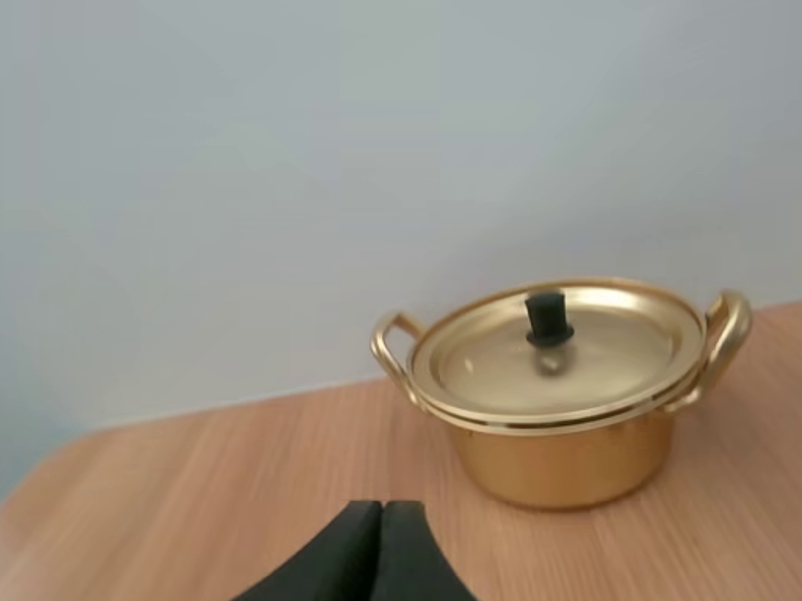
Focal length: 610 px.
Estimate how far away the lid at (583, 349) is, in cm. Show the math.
Physical size ≈ 16.0 cm
Endpoints: (410, 371), (704, 334)
Apparent size = √((704 − 410)² + (371 − 334)²) = 296 px
Distance = focal length × physical size ÷ apparent size = 610 × 16.0 ÷ 296 = 33.0 cm
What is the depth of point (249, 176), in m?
0.429
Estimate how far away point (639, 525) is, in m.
0.314
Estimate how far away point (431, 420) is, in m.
0.443
